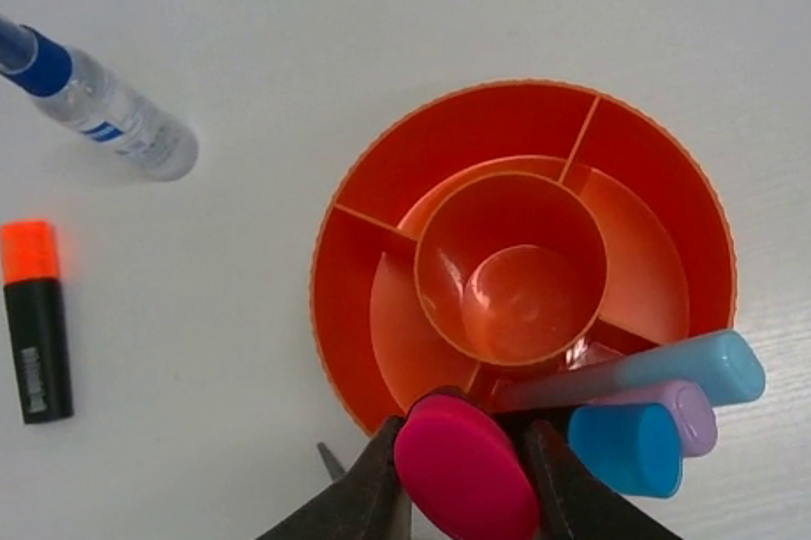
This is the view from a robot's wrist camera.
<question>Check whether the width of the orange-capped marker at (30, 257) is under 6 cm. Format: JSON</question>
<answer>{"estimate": true}</answer>
